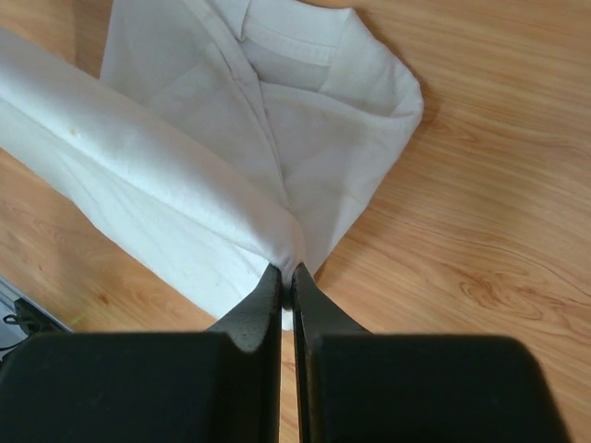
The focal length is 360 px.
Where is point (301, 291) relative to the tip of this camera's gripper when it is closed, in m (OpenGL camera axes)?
(0.004, -0.001, 0.042)

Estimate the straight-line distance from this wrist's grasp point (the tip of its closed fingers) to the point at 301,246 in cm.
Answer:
1.3

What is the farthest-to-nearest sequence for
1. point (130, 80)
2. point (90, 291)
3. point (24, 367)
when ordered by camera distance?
point (90, 291) > point (130, 80) > point (24, 367)

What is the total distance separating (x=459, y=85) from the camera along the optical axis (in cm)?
18.0

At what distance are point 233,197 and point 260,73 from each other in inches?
4.57

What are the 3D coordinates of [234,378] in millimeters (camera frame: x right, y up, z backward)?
(-6, -17, -38)

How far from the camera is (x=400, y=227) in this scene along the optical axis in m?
0.224

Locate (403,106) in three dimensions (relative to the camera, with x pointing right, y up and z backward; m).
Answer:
(0.059, 0.060, -0.189)

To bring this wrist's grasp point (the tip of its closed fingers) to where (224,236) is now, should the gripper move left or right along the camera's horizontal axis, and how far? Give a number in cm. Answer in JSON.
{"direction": "left", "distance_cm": 2.6}

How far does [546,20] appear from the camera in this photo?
0.155m

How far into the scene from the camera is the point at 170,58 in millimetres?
250

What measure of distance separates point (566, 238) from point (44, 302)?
2.090 ft

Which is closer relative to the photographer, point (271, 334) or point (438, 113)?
point (271, 334)

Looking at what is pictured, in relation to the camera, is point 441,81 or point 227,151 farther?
point 227,151

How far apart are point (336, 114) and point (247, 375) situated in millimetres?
186

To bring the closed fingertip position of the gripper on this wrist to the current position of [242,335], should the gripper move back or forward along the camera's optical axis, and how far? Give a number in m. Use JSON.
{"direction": "back", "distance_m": 0.074}

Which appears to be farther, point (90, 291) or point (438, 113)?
point (90, 291)

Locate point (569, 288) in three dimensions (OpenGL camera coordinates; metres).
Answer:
(0.151, -0.037, -0.192)

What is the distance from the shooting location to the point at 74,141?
151mm

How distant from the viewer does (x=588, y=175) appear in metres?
0.169

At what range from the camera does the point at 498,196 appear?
0.191 metres

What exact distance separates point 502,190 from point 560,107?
0.046 metres

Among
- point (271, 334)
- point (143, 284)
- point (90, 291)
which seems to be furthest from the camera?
point (90, 291)

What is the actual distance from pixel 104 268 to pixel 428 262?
359 mm

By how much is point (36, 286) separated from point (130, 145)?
0.510 metres

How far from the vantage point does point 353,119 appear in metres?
0.205

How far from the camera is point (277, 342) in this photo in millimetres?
68
